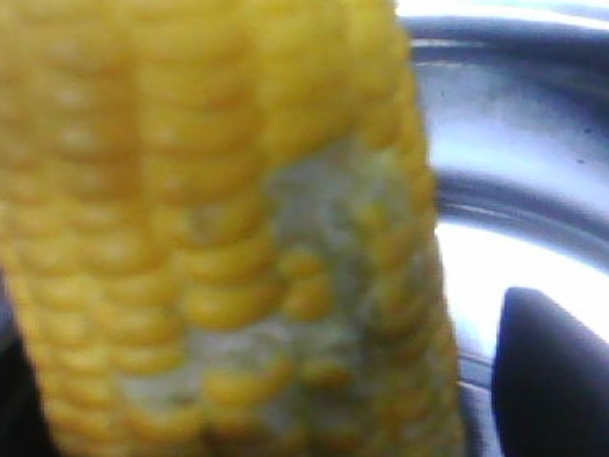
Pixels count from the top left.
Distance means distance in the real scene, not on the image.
<question>What's the length of the vector from point (93,247) to point (342,296)?</question>
<answer>2.4 cm.</answer>
<question>What's the spatial distance between point (105,38) and point (560,172)?</question>
<answer>11.0 cm.</answer>
<question>what's the real distance point (190,82) to point (278,172)</question>
<answer>1.2 cm.</answer>
<question>Seen from the camera, which is farther off, point (105,38) or point (560,172)?</question>
<answer>Point (560,172).</answer>
<question>i need the depth for point (278,172)</question>
<answer>7.1 cm.</answer>
<question>Please report the distance between the lens and point (190,82).</question>
<answer>6.6 cm.</answer>
<question>Check: point (93,247) nearer than 10 cm to camera?</question>
<answer>Yes.</answer>
